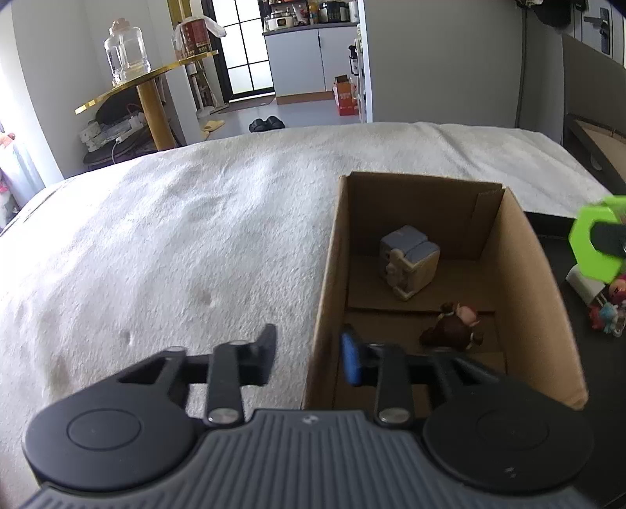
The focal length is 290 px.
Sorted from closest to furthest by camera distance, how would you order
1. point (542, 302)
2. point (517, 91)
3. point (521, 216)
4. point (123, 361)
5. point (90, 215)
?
point (542, 302)
point (521, 216)
point (123, 361)
point (90, 215)
point (517, 91)

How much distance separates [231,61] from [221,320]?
316.4cm

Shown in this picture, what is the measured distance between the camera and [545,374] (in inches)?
4.93

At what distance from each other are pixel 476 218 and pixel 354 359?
196 millimetres

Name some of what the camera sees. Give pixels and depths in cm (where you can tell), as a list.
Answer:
- green box [581, 242]
- open cardboard box [520, 274]: 17.5 cm
- white cube [583, 286]
- white cover [176, 242]: 36.0 cm

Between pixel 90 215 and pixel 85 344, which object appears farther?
pixel 90 215

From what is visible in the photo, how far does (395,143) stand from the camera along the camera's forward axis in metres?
0.51

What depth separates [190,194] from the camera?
1.548ft

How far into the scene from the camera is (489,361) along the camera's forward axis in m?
0.18

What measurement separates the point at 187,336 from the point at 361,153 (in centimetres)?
41.6

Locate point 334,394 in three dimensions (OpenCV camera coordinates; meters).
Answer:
(0.018, 0.090, 0.180)

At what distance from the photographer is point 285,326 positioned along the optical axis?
243 millimetres

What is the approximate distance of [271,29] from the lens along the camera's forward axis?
6.273ft

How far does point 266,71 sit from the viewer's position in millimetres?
2543

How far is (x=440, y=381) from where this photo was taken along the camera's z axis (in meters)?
0.07

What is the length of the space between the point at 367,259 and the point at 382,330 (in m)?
0.08

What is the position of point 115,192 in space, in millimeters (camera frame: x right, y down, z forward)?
(-441, -153, 552)

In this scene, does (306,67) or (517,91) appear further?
(306,67)
